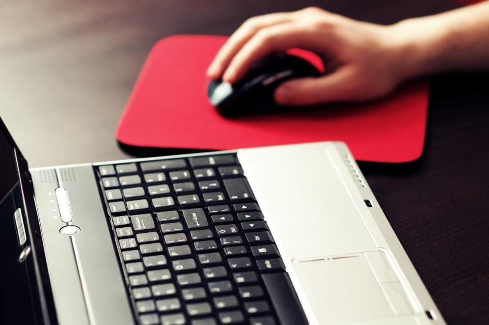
- Whats the length of the black key at x=163, y=165
- 34 millimetres
- Quick one: depth of the black key at x=163, y=165?
- 646 millimetres
- Please tell me how long the mouse pad at x=202, y=127 is.
- 243 millimetres
- distance from the black key at x=163, y=165 to the mouse pad at x=202, y=127?
- 74 millimetres
- I want to know how far the black mouse at x=258, y=85 is from the camera.
- 715 millimetres
